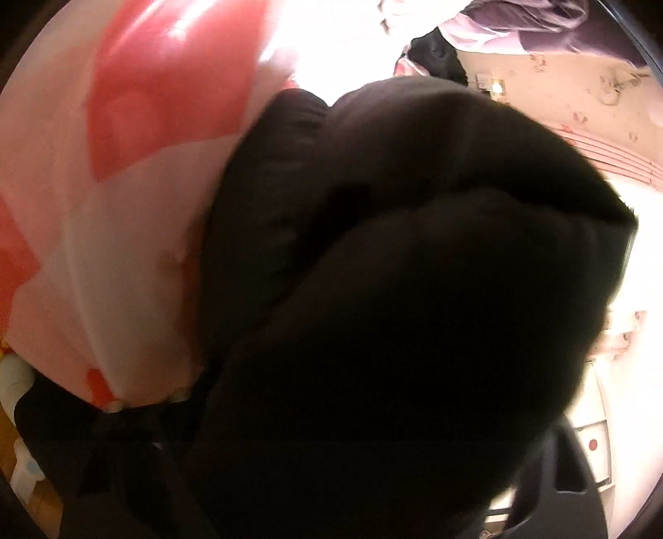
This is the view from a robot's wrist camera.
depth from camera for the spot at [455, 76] approx. 72.7 cm
